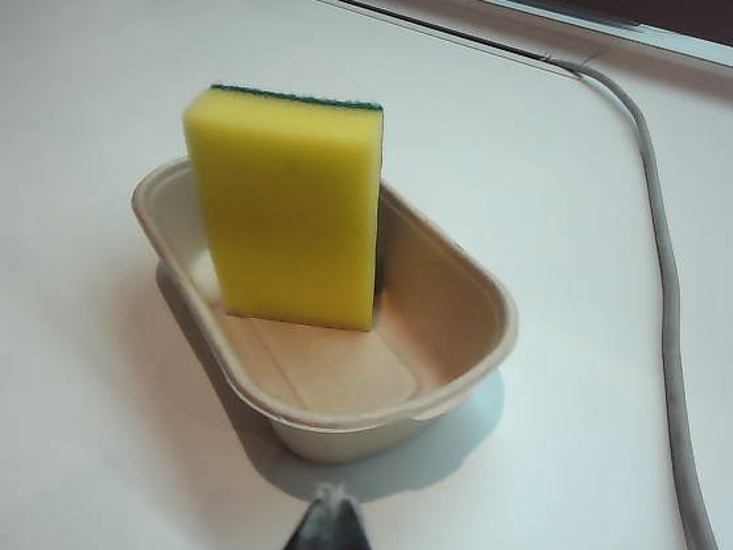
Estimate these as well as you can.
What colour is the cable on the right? The cable is grey.
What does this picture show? A sponge stands upright in an open, shallow container, with a cable running along the surface nearby.
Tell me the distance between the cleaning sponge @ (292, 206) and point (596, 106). 372 mm.
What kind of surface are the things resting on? They are on a plain, smooth white surface.
